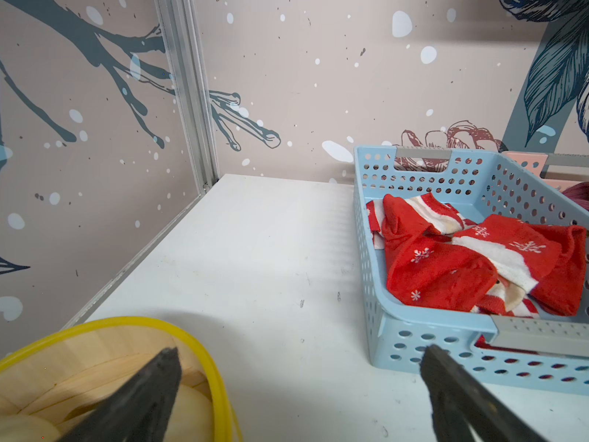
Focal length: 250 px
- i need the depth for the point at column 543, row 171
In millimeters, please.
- About 363 millimeters
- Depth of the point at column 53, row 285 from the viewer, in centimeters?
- About 27.5 centimeters
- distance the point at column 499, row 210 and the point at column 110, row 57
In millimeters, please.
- About 542 millimeters
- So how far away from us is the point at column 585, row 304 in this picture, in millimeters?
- About 220 millimeters
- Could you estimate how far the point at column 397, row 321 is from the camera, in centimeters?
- About 16.0 centimeters
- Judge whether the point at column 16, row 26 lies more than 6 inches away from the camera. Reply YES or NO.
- YES
